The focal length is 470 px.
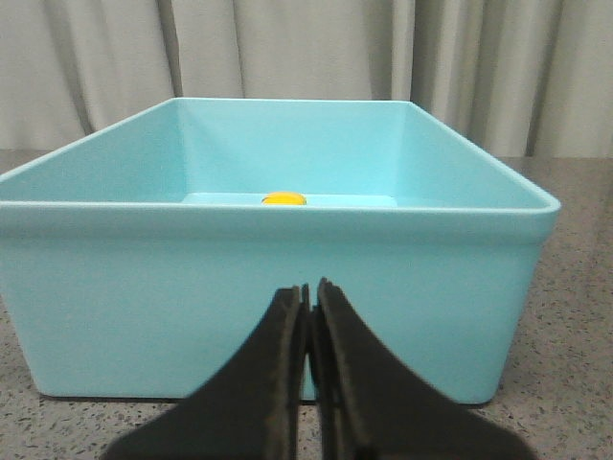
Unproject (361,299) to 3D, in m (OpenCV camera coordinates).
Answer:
(0.023, 0.039, 0.199)

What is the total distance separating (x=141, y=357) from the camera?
0.213 metres

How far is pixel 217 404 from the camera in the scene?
0.067 metres

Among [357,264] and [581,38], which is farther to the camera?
[581,38]

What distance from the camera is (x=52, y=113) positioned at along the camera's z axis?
67.7 centimetres

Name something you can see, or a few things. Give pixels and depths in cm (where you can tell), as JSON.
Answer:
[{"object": "blue box", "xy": [278, 278], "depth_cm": 19.5}, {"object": "yellow beetle", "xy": [285, 199]}]

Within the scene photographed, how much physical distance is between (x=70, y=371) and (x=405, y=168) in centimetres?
33.3

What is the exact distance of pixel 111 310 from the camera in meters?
0.202

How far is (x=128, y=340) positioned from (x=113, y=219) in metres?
0.060

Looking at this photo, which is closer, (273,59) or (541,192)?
(541,192)

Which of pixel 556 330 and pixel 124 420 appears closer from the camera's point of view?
pixel 124 420

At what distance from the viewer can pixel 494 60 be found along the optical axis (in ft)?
2.194

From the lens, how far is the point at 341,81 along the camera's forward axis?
64.9 cm

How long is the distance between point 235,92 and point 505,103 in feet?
1.257

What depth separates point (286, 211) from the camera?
0.181 metres

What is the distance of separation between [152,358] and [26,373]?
0.082 m

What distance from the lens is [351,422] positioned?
0.064 m

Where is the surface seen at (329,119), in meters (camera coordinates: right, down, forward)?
(0.022, -0.092, 0.482)
